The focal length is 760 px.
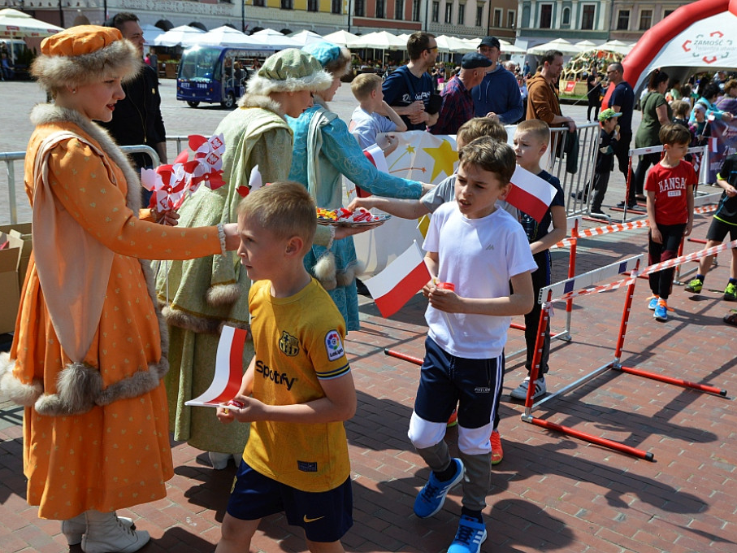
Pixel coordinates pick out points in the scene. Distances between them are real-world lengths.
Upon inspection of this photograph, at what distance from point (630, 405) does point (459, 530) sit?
2.28 meters

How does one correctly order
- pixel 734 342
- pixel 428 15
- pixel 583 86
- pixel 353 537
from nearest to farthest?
pixel 353 537 → pixel 734 342 → pixel 583 86 → pixel 428 15

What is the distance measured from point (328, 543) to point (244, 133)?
1.92m

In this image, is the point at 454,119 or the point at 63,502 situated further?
the point at 454,119

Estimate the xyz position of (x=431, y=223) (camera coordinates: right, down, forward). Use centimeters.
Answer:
(31, -26, 372)

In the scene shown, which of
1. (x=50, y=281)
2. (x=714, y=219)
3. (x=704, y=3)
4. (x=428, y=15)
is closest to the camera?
(x=50, y=281)

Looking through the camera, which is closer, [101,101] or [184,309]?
[101,101]

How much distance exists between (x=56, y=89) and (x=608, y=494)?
3.27 metres

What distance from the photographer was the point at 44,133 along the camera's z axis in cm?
282

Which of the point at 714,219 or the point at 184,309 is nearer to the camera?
the point at 184,309

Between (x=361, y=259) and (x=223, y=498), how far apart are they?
12.2ft

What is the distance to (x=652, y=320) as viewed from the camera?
7126 millimetres

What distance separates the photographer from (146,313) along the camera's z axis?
10.2ft

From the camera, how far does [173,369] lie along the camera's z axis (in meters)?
3.74

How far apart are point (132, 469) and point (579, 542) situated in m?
2.05

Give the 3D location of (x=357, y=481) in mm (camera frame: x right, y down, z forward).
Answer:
(-60, 1087, 4052)

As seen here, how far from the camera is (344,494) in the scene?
2.68m

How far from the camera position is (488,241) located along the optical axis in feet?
11.0

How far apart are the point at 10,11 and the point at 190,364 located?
124 feet

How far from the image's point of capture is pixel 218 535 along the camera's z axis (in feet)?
11.4

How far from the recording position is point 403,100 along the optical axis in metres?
7.50

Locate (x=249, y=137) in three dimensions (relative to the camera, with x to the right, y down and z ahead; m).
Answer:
(-0.55, -0.65, 3.55)

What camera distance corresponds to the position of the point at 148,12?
181 feet
